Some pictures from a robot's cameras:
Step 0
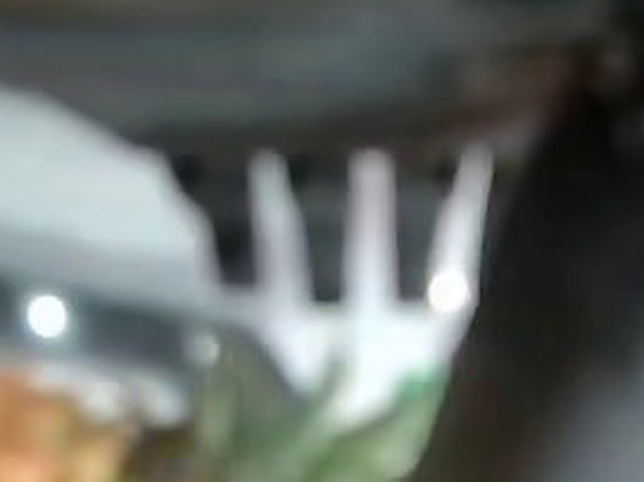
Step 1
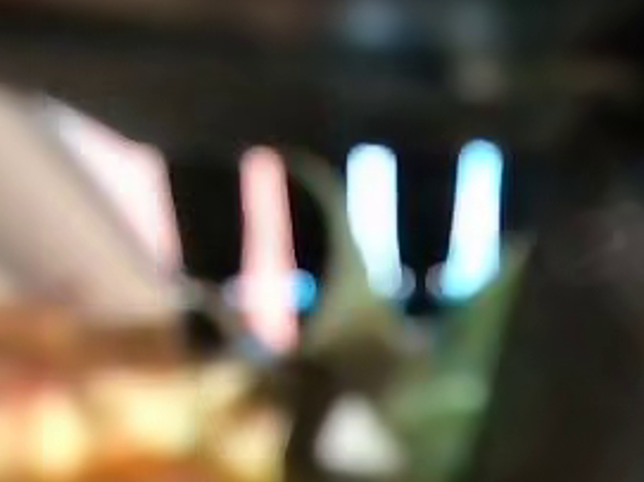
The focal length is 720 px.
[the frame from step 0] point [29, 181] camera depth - 60.6 centimeters
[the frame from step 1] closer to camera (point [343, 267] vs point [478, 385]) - Point [478, 385]
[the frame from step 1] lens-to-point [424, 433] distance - 8.6 centimeters
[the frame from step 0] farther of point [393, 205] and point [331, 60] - Point [393, 205]
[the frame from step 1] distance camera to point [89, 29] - 5.7 centimeters
